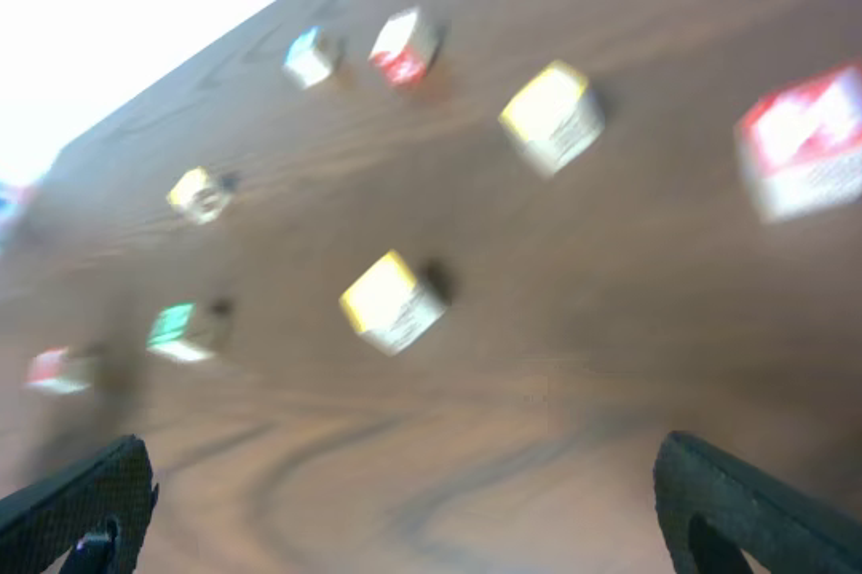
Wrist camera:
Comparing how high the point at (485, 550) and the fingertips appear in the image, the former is lower.
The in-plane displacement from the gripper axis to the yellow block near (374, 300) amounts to 0.4 inches left and 1.6 inches down.
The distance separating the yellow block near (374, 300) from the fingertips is 6.3 inches.
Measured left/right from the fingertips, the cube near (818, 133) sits 5.4 inches right.
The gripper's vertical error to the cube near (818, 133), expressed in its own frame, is 1.8 inches up.
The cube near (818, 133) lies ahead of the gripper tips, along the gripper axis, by 4.1 inches.
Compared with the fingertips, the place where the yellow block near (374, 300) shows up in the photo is higher.
